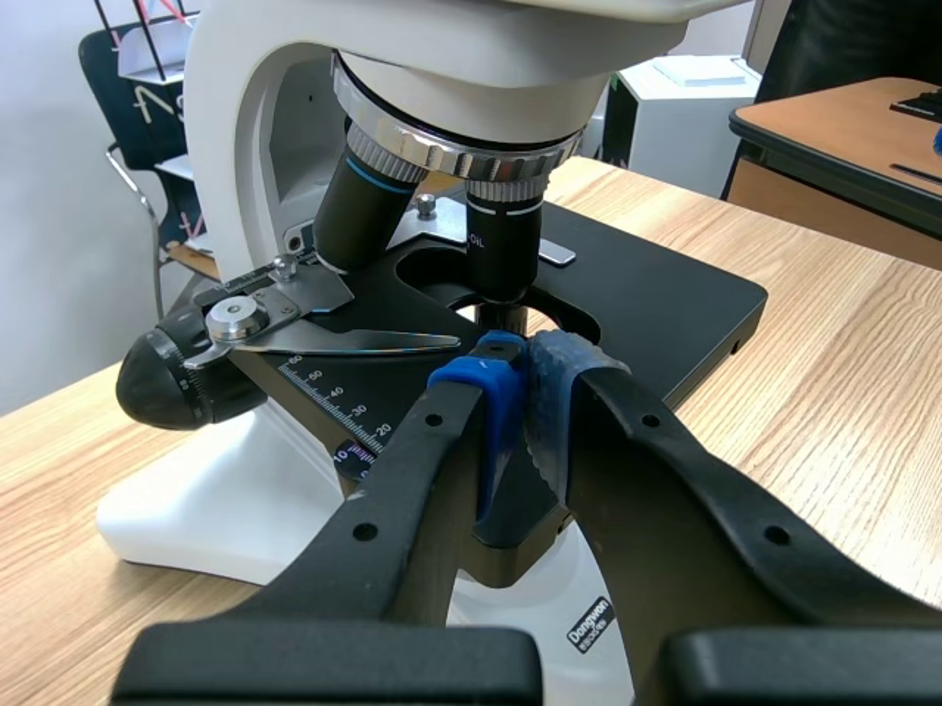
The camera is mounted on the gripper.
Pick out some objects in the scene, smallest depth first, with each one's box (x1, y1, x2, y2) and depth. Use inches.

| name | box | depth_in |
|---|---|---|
| white microscope | [97, 0, 742, 705] | 5.2 |
| brown desk | [0, 159, 942, 706] | 16.3 |
| brown desk | [729, 78, 942, 269] | 30.2 |
| black chair | [78, 24, 202, 318] | 40.2 |
| black chair | [723, 0, 942, 200] | 43.4 |
| white box | [602, 56, 761, 197] | 67.8 |

